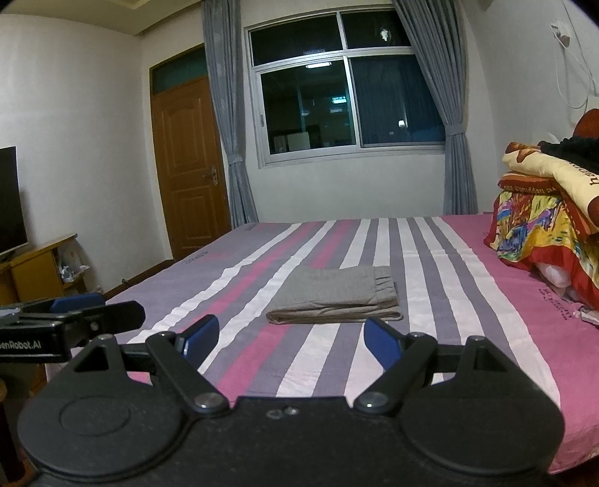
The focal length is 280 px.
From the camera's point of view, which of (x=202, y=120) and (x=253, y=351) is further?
(x=202, y=120)

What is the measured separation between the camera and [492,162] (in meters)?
1.810

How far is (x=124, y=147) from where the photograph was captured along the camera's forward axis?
7.374 feet

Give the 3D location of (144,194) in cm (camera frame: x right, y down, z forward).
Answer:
(-157.0, -62.5, 257.1)

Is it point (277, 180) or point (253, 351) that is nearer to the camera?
point (253, 351)

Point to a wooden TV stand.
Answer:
[37,270]

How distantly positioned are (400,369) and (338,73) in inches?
99.72

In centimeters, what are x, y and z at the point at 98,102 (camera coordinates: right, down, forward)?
(-182.8, -142.3, 182.4)

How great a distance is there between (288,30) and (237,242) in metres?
2.091

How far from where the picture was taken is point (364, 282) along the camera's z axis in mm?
649

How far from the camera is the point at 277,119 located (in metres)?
2.261

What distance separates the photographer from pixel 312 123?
220.3 centimetres

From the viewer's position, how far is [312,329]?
56.2cm

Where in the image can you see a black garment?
(575, 150)

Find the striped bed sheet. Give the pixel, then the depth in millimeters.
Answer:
(431,262), 807 millimeters

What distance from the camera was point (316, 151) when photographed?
7.328 feet

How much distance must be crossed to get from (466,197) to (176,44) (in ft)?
10.299

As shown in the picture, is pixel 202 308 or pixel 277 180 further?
pixel 277 180

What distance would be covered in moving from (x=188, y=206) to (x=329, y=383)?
257.5 cm

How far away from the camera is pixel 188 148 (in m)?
2.438
